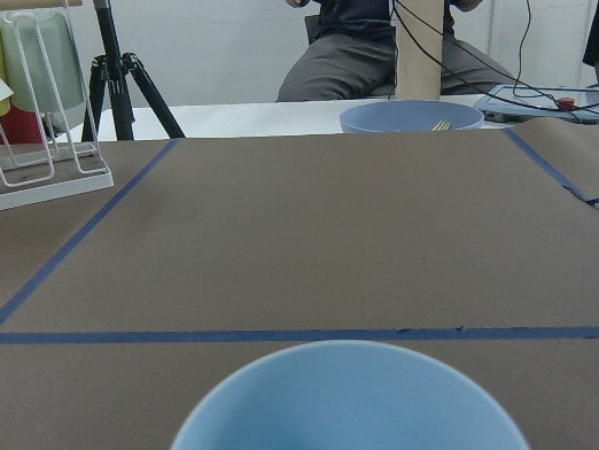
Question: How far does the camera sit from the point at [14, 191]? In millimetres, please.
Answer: Approximately 506 millimetres.

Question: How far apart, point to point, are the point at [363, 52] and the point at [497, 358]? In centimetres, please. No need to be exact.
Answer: I'd say 133 centimetres.

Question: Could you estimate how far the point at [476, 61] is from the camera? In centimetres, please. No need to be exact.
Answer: Somewhere near 142 centimetres.

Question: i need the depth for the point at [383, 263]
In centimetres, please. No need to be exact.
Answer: Close to 36 centimetres.

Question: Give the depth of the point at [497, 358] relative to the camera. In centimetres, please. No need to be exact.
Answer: The camera is 27 centimetres from the point at [497, 358].

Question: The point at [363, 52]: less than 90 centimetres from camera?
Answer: No.

